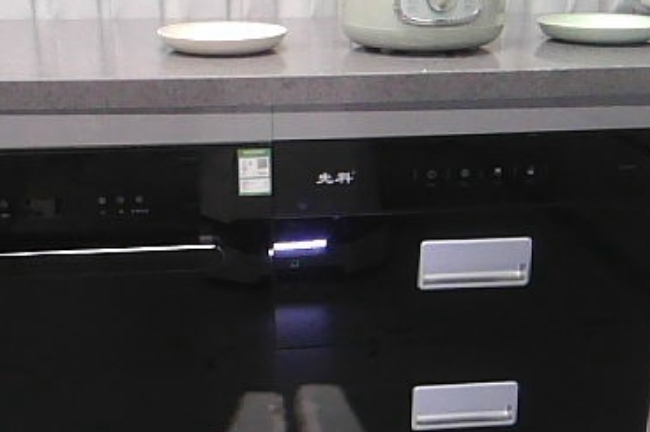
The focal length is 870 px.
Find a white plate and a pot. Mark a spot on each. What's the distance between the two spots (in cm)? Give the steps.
White plate: at (246, 41), depth ≈ 124.7 cm
Pot: at (403, 2), depth ≈ 121.6 cm
Gap across the image ≈ 22.4 cm
Depth gap = 124.7 - 121.6 = 3.1 cm
Straight-line distance = √(gap across the image² + depth gap²) = √(22.4² + 3.1²) = 22.6 cm
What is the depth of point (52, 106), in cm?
111.3
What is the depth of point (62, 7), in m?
1.687
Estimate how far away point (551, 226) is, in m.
1.254
